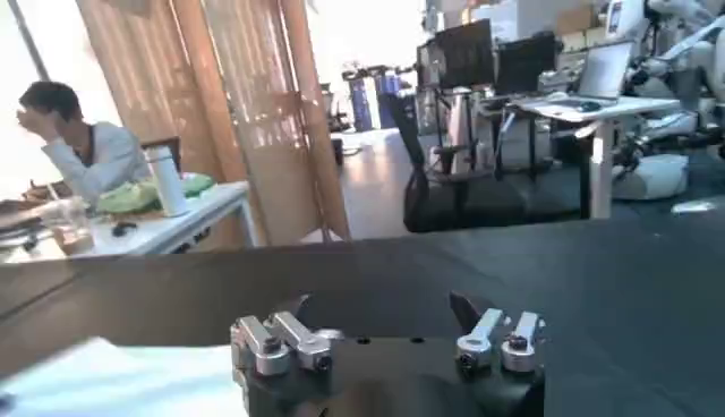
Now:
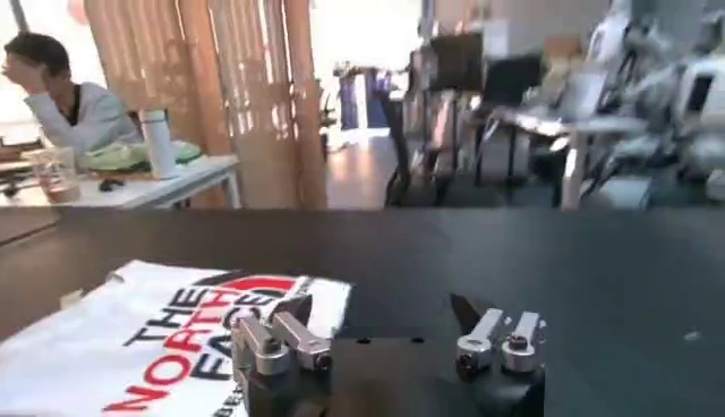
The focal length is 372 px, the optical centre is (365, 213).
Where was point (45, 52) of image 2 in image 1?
[56, 100]
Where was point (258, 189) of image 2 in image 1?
[277, 208]
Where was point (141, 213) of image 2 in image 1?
[151, 260]
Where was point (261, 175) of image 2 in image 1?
[276, 190]
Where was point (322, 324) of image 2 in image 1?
hidden
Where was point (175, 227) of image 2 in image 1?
[183, 276]
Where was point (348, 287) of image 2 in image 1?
hidden
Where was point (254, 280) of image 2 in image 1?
hidden
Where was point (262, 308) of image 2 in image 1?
hidden
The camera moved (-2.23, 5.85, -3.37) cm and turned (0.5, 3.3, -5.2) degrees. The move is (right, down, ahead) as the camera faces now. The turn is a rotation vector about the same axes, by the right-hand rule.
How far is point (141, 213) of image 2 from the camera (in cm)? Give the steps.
Match in image 1: (151, 260)
Lens distortion: small
Without the rotation = (151, 260) rotated by (-0.5, -3.3, 5.2) degrees = (118, 244)
Shift in y = 244 - 213 = 31 px
Pixels from centre = 244 - 213 = 31 px
Depth = (focal length × move down - pixels from centre × move ahead) / shift = (372 × 5.85 - 31 × (-3.37)) / 31 = (2176.2 - (-104.47)) / 31 = 2280.67 / 31 = 73.6 cm
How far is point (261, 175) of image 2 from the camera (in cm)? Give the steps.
Match in image 1: (276, 190)
Lens distortion: small
Without the rotation = (276, 190) rotated by (-0.5, -3.3, 5.2) degrees = (255, 184)
Shift in y = 184 - 175 = 9 px, too small to triangulate
Depth ≈ 241.4 cm
